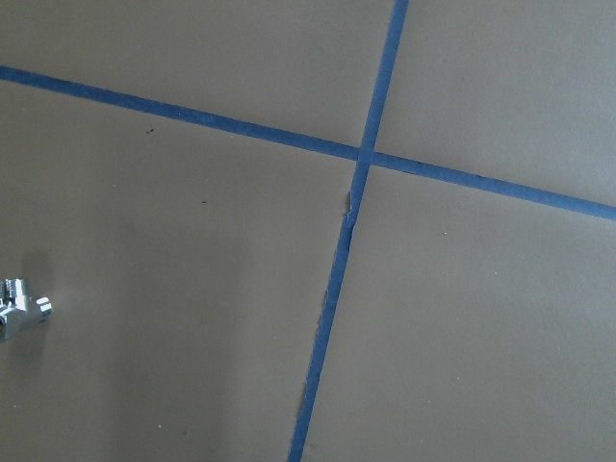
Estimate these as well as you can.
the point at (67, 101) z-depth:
13 in.
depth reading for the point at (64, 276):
13 in.
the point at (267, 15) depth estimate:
13 in.
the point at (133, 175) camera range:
13 in.
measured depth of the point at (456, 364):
13 in.
